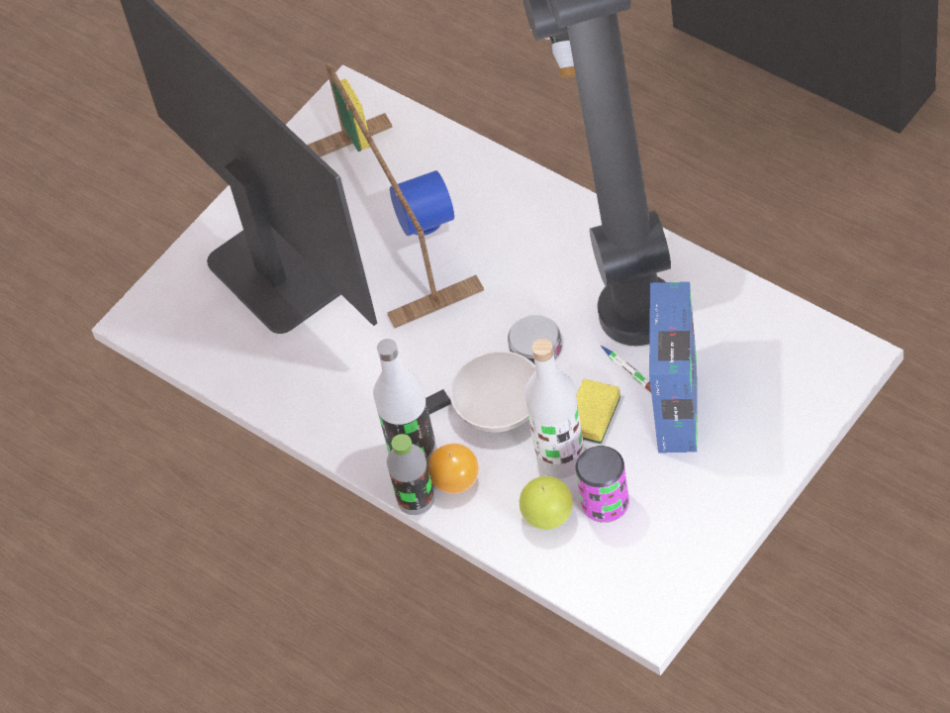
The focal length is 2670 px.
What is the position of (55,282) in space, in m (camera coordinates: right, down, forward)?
(-0.892, -0.157, 5.682)

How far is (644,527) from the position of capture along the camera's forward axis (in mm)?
4071

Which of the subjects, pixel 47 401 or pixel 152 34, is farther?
pixel 47 401

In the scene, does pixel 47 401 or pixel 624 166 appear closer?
pixel 624 166

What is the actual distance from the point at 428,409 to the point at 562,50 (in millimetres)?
605

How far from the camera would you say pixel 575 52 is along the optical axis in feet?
12.668

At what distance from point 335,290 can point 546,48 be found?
1661 mm

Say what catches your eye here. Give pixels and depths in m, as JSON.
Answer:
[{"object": "sponge", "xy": [349, 118], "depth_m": 4.433}]

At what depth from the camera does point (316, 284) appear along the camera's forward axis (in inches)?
173.19

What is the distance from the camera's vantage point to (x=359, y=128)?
14.632 feet

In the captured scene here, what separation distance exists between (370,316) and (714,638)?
1213mm

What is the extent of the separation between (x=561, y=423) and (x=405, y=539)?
1.251m

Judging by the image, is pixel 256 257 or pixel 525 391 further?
pixel 256 257

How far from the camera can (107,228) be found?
575.1 cm

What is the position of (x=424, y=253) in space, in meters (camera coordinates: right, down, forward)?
(-0.081, -0.164, 4.241)

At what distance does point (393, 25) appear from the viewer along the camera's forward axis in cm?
599.0

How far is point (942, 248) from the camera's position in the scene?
5460 millimetres

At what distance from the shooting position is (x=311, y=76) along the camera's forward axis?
5.931 m
